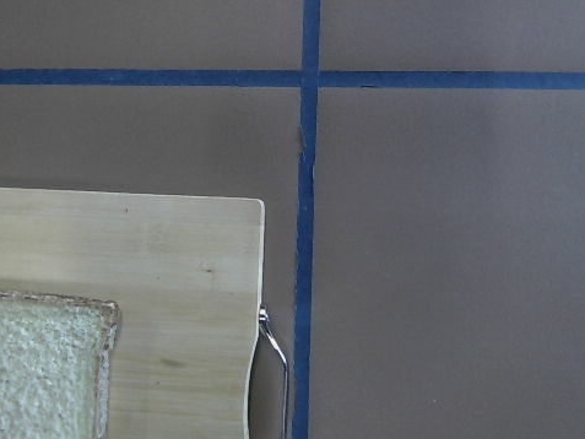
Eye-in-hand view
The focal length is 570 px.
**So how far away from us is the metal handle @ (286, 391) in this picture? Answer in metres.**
0.345 metres

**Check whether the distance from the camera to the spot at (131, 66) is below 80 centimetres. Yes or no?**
Yes

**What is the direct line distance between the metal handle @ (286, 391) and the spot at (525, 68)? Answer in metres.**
0.243 metres

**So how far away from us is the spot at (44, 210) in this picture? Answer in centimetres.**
34.4 centimetres

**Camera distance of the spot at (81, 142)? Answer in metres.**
0.356 metres

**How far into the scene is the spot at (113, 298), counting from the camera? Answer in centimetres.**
34.1 centimetres

